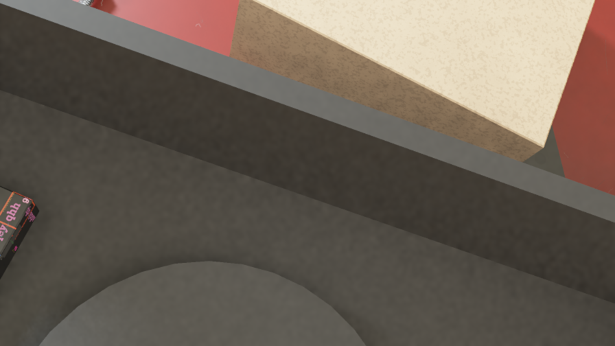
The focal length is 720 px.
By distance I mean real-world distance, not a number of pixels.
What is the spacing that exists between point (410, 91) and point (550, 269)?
14.5 centimetres

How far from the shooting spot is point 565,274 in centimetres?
44.4

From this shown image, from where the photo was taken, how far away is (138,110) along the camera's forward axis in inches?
15.76

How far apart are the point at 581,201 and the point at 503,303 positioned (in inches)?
4.81

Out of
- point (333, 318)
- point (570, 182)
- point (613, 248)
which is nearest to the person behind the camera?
point (570, 182)

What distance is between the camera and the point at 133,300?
0.40 m

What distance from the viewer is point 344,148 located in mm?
367

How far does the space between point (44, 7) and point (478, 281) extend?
0.30 meters

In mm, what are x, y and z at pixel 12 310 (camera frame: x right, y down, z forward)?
(-164, 77, 399)

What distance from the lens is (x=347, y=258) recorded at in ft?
1.46

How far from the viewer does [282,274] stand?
43.3 centimetres

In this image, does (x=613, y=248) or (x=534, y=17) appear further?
(x=534, y=17)

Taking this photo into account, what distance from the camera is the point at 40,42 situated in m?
0.35

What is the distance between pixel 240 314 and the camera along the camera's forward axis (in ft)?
1.33

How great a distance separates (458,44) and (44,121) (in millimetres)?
251

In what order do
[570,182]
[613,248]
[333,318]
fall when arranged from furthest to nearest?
[333,318], [613,248], [570,182]

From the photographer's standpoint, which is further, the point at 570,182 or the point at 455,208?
the point at 455,208

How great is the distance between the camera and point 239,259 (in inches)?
16.98

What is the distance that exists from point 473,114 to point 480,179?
6.0cm

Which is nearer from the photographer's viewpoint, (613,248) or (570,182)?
(570,182)

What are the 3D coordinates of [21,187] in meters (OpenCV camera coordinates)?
(-0.168, 0.008, 0.421)

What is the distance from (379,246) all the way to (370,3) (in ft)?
0.49

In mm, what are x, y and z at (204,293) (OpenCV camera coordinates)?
(-58, 68, 405)
